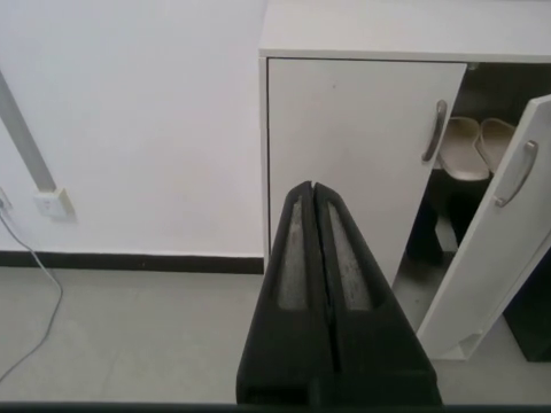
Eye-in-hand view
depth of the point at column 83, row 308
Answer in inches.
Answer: Approximately 45.2 in
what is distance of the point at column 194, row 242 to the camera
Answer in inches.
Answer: Approximately 46.3 in
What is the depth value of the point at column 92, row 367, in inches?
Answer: Approximately 40.2 in
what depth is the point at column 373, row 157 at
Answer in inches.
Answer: Approximately 23.4 in
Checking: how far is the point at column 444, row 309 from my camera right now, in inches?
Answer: Approximately 29.3 in
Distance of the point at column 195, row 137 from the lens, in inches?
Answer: Approximately 36.4 in
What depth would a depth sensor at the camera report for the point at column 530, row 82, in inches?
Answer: Approximately 30.4 in
